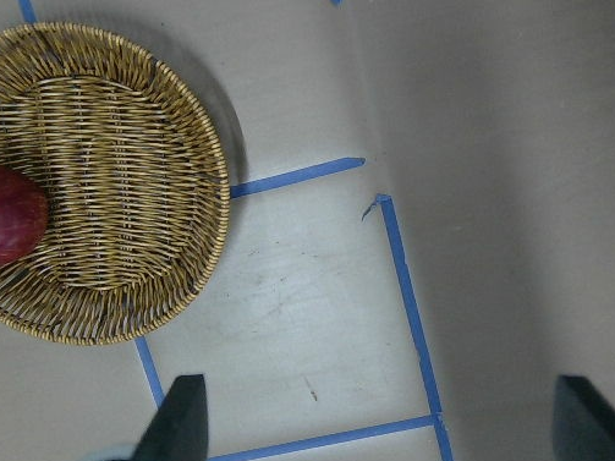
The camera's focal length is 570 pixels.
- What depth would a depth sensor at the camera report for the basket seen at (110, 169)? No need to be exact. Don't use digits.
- Forty-seven centimetres
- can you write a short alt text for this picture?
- a woven basket with a round red item inside, on a grey surface marked with blue tape.
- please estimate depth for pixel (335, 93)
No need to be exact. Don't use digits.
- Forty-four centimetres
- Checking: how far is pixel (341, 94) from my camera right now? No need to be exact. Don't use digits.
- Forty-four centimetres
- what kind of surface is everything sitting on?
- a flat grey surface with blue tape lines
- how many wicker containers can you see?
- just one
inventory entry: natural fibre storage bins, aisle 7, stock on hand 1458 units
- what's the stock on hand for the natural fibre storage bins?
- the stock on hand is 1458 units.
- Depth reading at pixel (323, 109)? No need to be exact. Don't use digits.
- Forty-five centimetres
